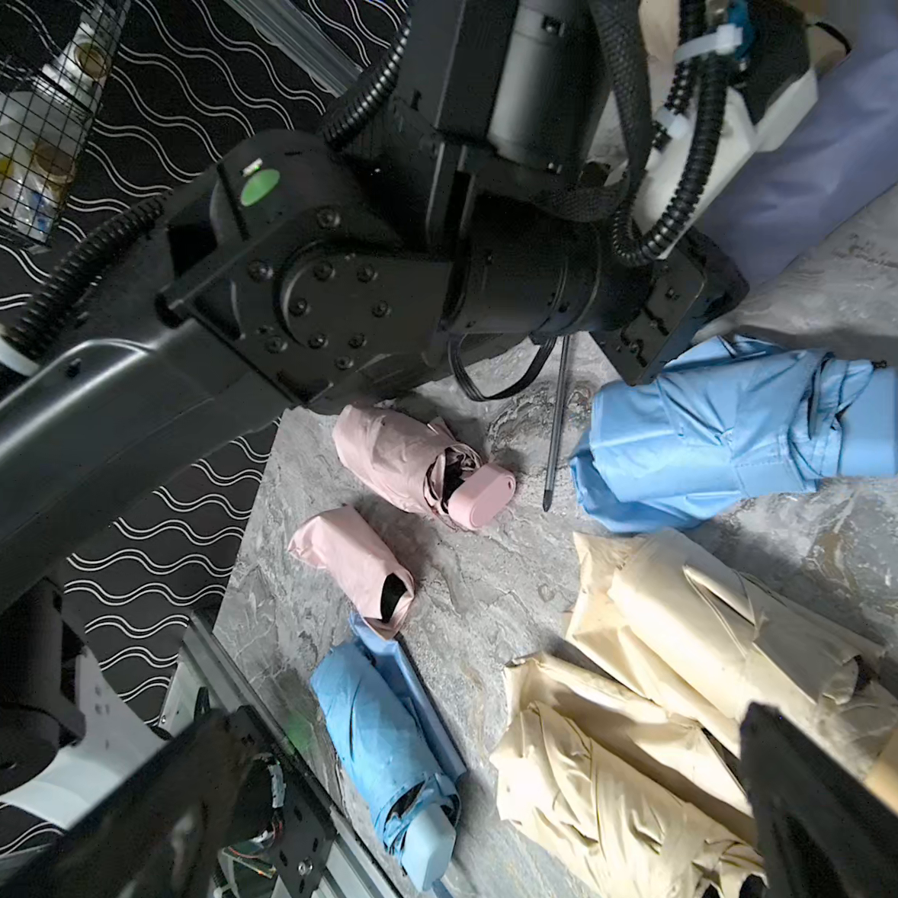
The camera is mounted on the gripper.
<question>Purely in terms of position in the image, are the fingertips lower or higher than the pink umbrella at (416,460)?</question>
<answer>lower</answer>
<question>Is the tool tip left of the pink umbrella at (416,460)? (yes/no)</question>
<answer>no</answer>
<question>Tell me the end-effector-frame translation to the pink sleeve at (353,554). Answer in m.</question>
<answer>left 0.124, then down 0.187, then forward 0.295</answer>
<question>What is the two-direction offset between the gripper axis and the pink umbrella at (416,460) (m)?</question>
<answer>left 0.064, then down 0.103</answer>
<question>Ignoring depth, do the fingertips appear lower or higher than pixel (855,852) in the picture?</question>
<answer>higher</answer>
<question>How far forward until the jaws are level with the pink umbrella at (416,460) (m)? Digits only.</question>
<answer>0.299</answer>
